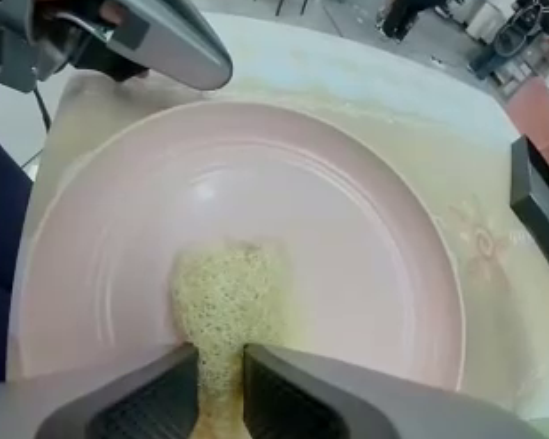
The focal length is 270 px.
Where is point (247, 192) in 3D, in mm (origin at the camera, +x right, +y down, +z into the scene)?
(-18, -18, 178)

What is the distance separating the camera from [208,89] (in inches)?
6.76

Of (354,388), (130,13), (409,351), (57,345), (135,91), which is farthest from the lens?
(135,91)

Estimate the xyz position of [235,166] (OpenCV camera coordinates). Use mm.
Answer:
(-26, -37, 180)

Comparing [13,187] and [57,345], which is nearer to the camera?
[57,345]

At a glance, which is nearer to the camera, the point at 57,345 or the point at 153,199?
the point at 57,345

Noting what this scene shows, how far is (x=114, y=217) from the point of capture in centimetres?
13.1

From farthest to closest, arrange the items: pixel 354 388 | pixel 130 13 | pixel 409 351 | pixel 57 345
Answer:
pixel 409 351, pixel 130 13, pixel 57 345, pixel 354 388

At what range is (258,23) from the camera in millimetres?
308

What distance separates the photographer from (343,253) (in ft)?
0.609

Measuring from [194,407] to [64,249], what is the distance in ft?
0.319

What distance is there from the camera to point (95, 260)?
0.391ft

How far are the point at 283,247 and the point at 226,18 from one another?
309 mm

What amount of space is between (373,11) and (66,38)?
13.513 feet

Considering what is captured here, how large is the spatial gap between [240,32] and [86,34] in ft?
0.660

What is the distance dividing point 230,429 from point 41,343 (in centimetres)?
9.4

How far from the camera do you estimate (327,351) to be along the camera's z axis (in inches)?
6.09

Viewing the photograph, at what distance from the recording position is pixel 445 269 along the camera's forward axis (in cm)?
17.7

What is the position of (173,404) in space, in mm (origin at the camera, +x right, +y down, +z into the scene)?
(-33, 67, 80)

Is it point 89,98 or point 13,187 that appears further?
point 13,187

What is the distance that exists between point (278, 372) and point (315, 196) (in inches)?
5.23

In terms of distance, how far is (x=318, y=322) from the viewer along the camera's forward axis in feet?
0.528

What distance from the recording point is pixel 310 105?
254mm
